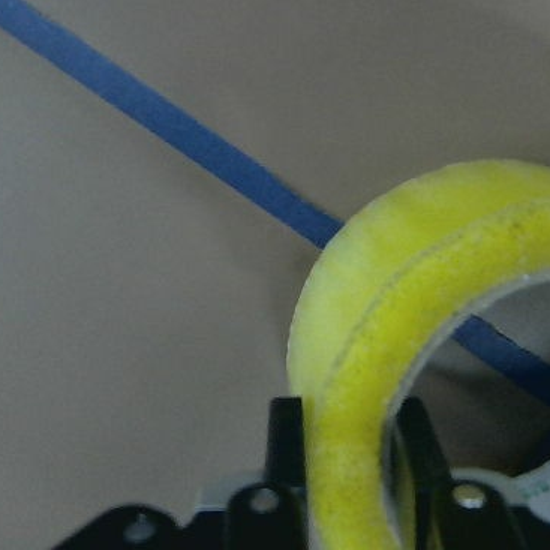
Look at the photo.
Operator: What's the sideways correction so the jaws line up with the tape @ <468, 234>?
Robot: 23 mm to the right
Operator: What depth would a depth sensor at the camera report for the tape @ <468, 234>?
Robot: 138 mm
Operator: wrist camera vertical offset from the gripper axis to the tape @ <468, 234>
Robot: 51 mm up
